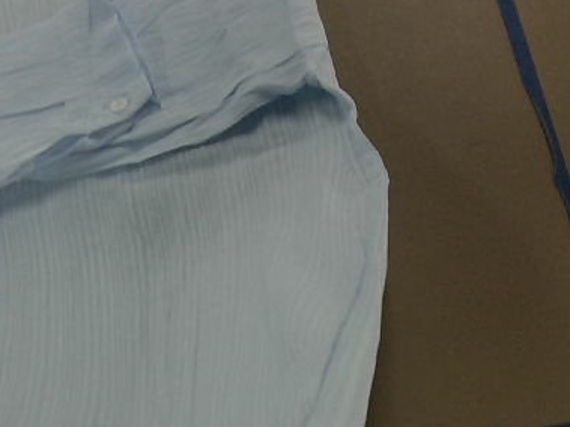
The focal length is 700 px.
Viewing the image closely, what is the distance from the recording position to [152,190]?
1.301 feet

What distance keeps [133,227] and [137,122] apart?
6.5 centimetres

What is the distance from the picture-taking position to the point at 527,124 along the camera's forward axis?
42.9 cm

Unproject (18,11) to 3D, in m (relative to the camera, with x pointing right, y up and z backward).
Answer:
(-0.186, 0.141, -0.489)

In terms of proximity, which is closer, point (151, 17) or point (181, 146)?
point (181, 146)

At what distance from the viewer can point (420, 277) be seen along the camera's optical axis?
410 millimetres

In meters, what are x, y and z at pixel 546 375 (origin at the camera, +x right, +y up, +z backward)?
(0.144, -0.090, -0.387)

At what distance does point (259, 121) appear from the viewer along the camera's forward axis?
0.42 m

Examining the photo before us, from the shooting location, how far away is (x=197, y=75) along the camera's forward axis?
429 mm

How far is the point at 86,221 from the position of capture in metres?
0.39

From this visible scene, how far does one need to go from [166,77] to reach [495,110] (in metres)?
0.20

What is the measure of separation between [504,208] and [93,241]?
0.783 ft

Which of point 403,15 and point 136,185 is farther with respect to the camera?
point 403,15

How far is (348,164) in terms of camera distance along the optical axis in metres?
0.42

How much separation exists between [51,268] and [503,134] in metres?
0.28

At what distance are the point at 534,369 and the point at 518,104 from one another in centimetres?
15.8

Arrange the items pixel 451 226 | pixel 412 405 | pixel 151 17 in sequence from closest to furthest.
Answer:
pixel 412 405 → pixel 451 226 → pixel 151 17

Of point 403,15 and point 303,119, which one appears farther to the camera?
point 403,15

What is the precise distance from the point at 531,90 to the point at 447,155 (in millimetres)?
64

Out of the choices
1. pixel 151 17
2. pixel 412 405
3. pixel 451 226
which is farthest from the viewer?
pixel 151 17

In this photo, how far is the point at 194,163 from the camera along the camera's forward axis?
405 mm

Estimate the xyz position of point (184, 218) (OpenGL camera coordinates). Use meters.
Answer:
(-0.056, -0.003, -0.387)

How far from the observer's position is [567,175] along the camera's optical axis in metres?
0.42
